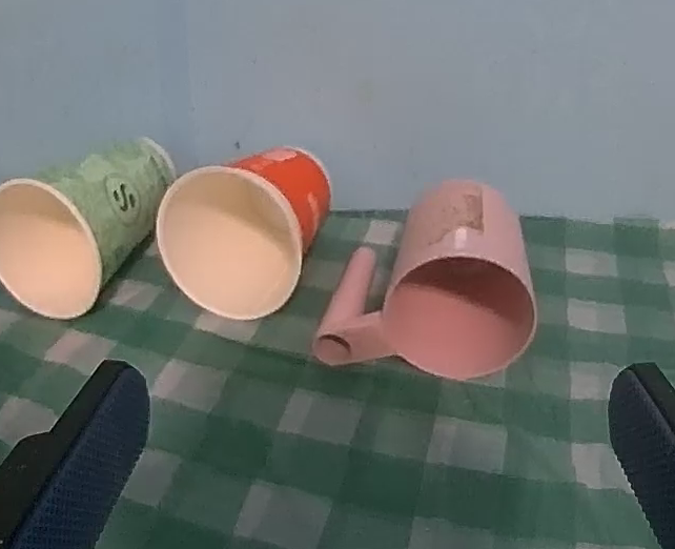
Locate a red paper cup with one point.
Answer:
[244, 234]

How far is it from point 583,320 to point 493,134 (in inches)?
5.59

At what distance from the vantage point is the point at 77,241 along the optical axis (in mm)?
408

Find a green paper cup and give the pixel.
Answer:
(70,234)

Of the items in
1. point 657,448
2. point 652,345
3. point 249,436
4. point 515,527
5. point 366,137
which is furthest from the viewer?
point 366,137

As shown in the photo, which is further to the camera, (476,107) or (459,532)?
(476,107)

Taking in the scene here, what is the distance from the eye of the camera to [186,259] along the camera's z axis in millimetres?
368

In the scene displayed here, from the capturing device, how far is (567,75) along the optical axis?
388 mm

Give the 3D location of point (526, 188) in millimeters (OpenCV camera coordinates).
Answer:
(131, -59, 437)

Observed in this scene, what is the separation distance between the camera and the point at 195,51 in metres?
0.420

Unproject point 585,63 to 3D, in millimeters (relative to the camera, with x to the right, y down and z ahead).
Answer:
(159, -134, 381)

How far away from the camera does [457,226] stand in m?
0.308

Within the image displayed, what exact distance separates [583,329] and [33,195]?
32.5cm

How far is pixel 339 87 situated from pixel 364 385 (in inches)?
8.07

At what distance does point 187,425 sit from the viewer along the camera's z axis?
11.67 inches

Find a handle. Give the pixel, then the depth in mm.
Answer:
(353, 296), 352 mm

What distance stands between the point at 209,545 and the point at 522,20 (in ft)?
1.120

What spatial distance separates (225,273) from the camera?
1.242 ft

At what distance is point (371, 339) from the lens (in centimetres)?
31.9

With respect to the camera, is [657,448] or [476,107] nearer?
[657,448]
